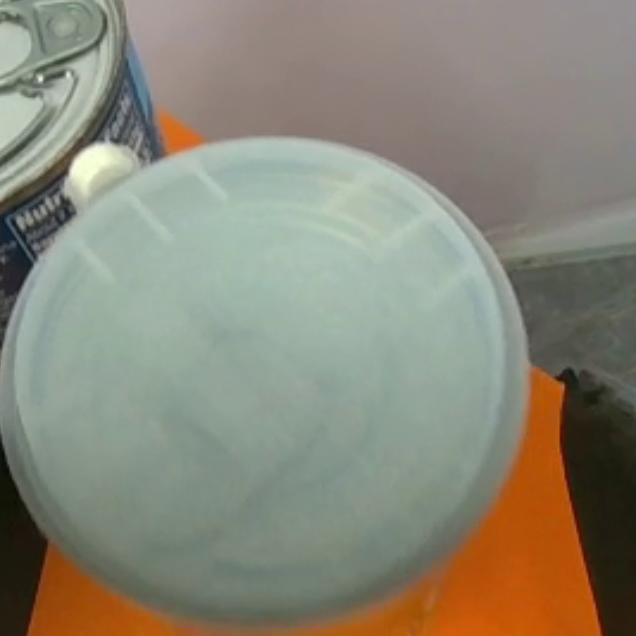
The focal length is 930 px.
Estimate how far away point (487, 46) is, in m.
0.491
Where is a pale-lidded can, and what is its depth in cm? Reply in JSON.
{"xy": [265, 375], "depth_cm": 11.4}
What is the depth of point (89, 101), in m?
0.177
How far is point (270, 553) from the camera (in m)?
0.106
